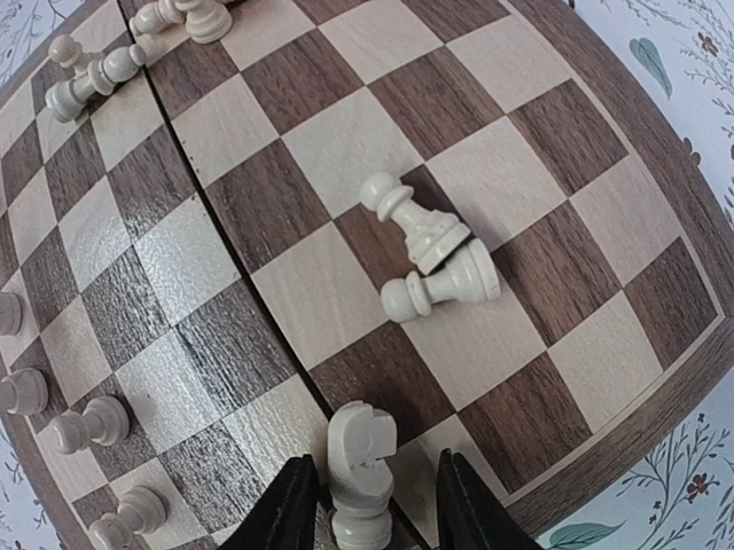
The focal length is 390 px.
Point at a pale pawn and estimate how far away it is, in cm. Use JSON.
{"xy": [434, 234], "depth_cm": 8.7}
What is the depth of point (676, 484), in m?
0.11
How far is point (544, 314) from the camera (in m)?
0.10
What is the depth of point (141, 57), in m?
0.11
